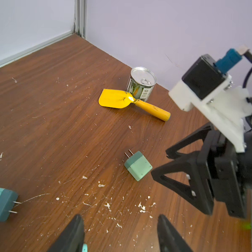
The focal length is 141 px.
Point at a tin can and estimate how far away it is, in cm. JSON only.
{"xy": [141, 84], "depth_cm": 36.8}
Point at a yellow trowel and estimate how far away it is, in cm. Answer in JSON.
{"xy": [131, 99], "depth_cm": 38.0}
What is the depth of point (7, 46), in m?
0.385
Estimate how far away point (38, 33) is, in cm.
44.2
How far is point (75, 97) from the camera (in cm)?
38.1
